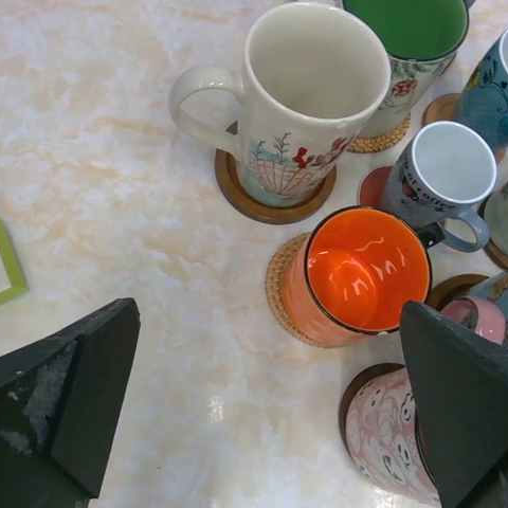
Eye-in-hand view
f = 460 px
1. Would the gripper still be short of the dark brown coaster seen at 238,202 after advancing 14 cm in the direction it points?
yes
2. what sideways move puts the gripper in line with the cream cup seen at 302,95? Roughly is fine.
The side offset from the fingertips to the cream cup seen at 302,95 works out to 3 cm right.
3. does the tool need to go right to center on the orange cup seen at 361,270
yes
